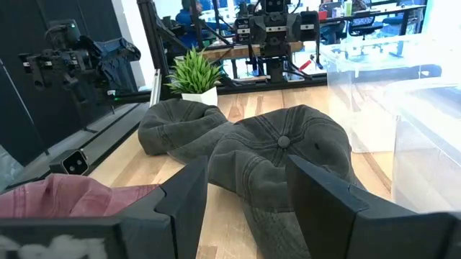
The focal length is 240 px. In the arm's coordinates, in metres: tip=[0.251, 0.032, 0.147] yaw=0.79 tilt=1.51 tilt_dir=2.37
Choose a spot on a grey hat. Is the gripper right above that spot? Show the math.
Grey hat: pixel (186, 129)
Spot straight below the gripper: below the picture
Offset right in the picture: about -0.108 m
Offset up in the picture: about 0.293 m
Picture right, in the arm's axes = (cos(yaw), sin(yaw)) = (cos(0.79), sin(0.79)) = (0.704, 0.710)
Picture up, in the arm's axes = (-sin(yaw), cos(yaw)) = (-0.710, 0.704)
Move = offset right * picture right + offset up * picture up = -0.108 * (0.704, 0.710) + 0.293 * (-0.710, 0.704) = (-0.284, 0.130) m
New position = tip + move = (0.251, 0.032) + (-0.284, 0.130) = (-0.033, 0.162) m
Distance to move = sqrt((-0.284)^2 + 0.130^2) = 0.312 m
Lined up (within 0.02 m)? 0.312 >= 0.02, so no
